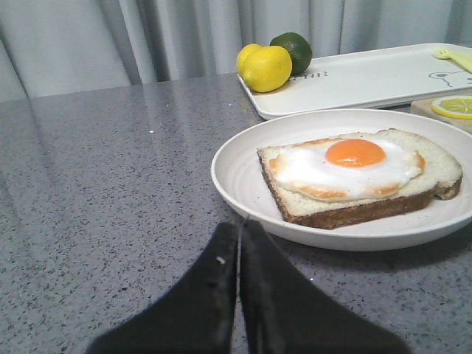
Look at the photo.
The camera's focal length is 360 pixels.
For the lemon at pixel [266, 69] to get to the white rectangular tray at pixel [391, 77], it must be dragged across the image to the right.
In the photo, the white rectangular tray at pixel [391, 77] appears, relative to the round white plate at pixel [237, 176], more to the right.
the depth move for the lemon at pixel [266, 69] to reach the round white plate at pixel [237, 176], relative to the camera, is closer
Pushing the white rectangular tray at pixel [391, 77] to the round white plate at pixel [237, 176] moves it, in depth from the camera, closer
